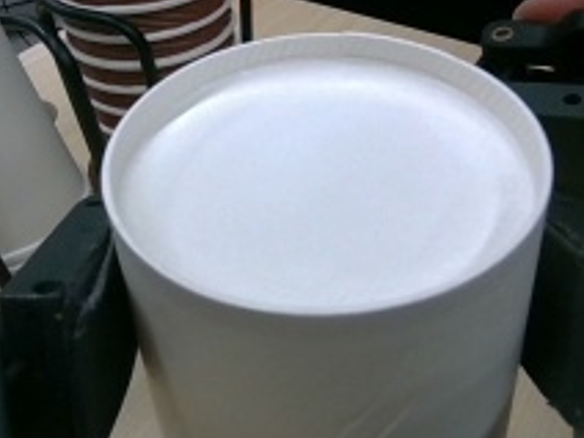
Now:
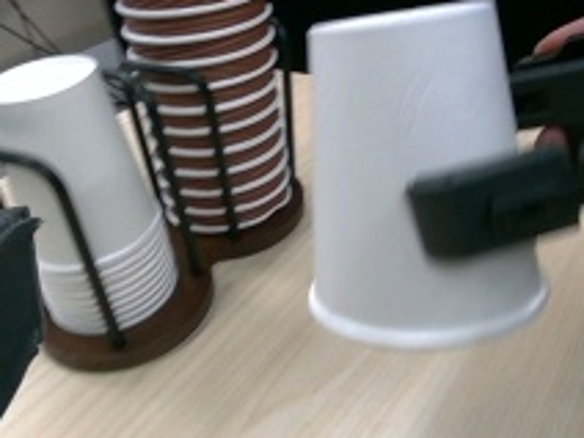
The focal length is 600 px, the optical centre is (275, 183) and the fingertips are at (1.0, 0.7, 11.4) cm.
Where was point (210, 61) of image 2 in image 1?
[148, 7]
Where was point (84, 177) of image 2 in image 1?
out of view
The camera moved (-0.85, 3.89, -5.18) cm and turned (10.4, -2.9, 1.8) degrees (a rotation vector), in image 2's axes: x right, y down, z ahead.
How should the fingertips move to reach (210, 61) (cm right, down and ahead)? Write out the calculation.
Match in image 1: (148, 7)
Lens distortion: small
Without the rotation = (148, 7) rotated by (-10.4, 2.9, -1.8) degrees = (180, 125)
Shift in y = 125 - 61 = 64 px
Pixels from centre = 125 - 183 = -58 px
Depth = (focal length · move down - pixels from centre · move ahead) / shift = (600 · 3.89 - (-58) · (-5.18)) / 64 = (2334 - 300.44) / 64 = 2033.56 / 64 = 31.8 cm
Right of the camera = (x - centre x) · depth / focal length = (210 - 275) · 31.8 / 600 = -3.4 cm
Down from the camera = (y - centre y) · depth / focal length = (61 - 183) · 31.8 / 600 = -6.5 cm
Offset = (right, down, depth) - fingertips = (-3.4, -6.5, 31.8) - (1.0, 0.7, 11.4) = (-4.4, -7.2, 20.4) cm
Would the fingertips close on that exact spot? no
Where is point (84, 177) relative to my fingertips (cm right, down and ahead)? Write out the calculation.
Match in image 1: out of view, so can't triangulate
Depth by eye ≈ 28.0 cm
Right of the camera = (x - centre x) · depth / focal length = (84 - 275) · 28.0 / 600 = -8.9 cm
Down from the camera = (y - centre y) · depth / focal length = (177 - 183) · 28.0 / 600 = -0.3 cm
Offset = (right, down, depth) - fingertips = (-8.9, -0.3, 28.0) - (1.0, 0.7, 11.4) = (-9.9, -1.0, 16.6) cm
Would the fingertips close on that exact spot? no
